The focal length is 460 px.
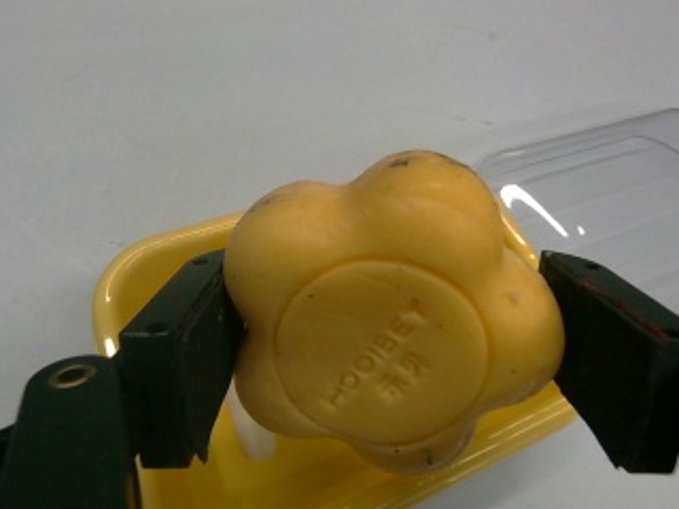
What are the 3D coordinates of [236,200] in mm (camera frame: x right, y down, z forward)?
(-62, -32, 278)

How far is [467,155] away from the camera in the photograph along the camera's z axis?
0.324m

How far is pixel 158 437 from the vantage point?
2.82 inches

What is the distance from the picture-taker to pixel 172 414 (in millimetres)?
71

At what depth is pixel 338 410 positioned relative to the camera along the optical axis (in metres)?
0.083

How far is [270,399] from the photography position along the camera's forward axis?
0.087 metres

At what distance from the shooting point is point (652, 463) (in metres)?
0.073

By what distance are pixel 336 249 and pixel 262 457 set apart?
157 millimetres

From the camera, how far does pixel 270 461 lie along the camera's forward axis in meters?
0.202

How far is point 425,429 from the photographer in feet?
0.265

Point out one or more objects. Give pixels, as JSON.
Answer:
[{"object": "lid", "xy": [637, 213]}, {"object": "open yellow container", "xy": [138, 287]}]

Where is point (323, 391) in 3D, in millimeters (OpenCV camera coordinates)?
(-3, 25, 83)

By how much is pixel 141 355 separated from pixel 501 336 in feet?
0.188
